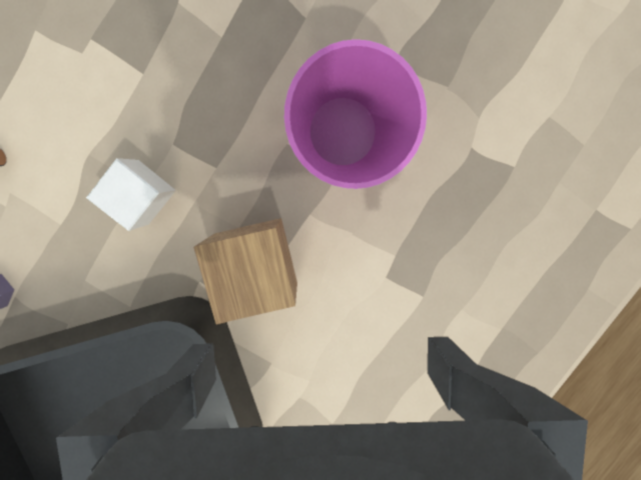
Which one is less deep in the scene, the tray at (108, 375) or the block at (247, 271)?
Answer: the block
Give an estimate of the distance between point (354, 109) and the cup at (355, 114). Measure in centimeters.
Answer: around 0.4 cm
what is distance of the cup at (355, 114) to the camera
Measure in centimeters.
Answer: around 26.4 cm
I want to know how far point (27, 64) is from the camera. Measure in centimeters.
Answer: around 25.4 cm
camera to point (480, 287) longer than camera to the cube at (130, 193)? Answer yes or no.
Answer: yes
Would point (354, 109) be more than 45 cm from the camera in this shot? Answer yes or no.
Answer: no
